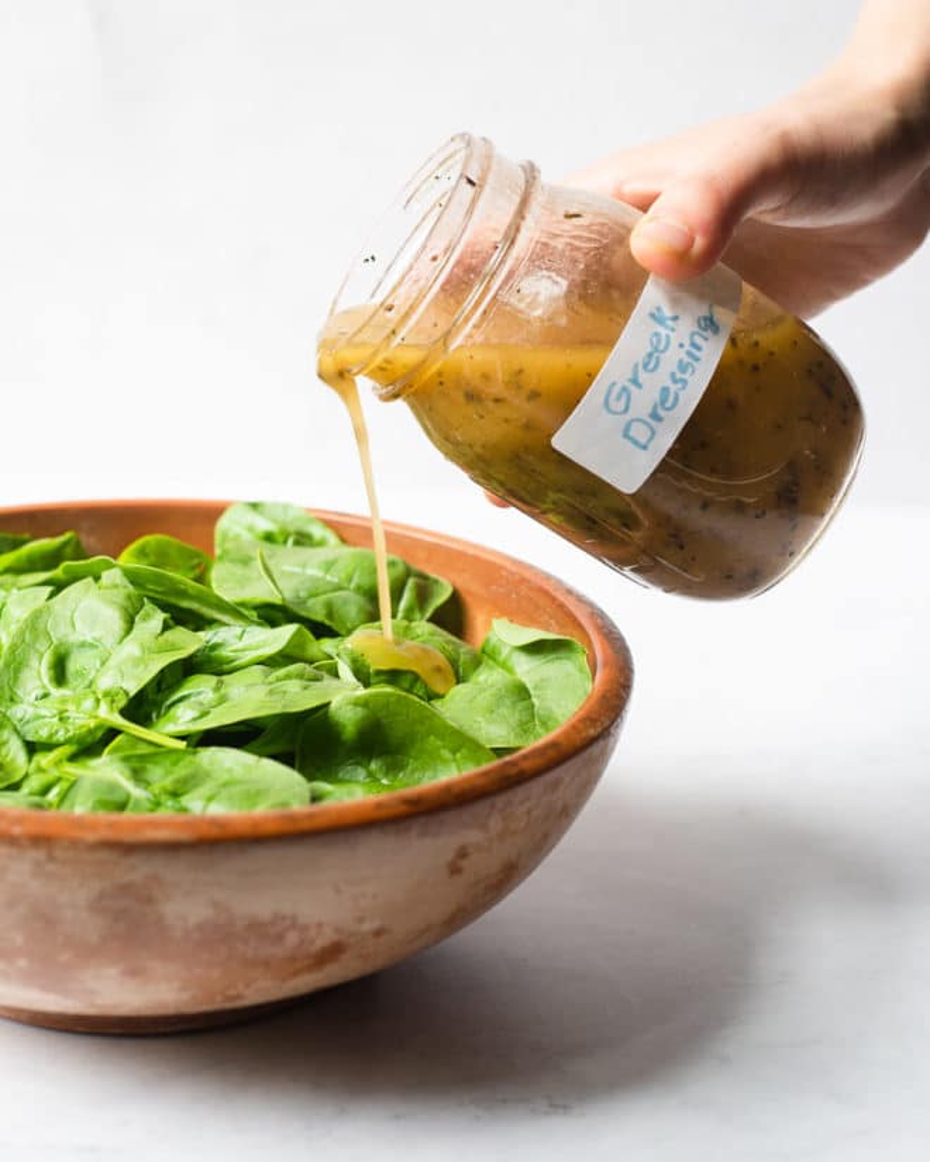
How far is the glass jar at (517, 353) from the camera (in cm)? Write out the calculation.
Edge pixels: (377, 233), (828, 524)
True span ≈ 12.6 cm
Span in pixels = √((828 − 377)² + (524 − 233)²) = 537 px
Focal length ≈ 2450 px
Distance from the camera = focal length × true span ÷ span in pixels = 2450 × 12.6 ÷ 537 = 57.5 cm
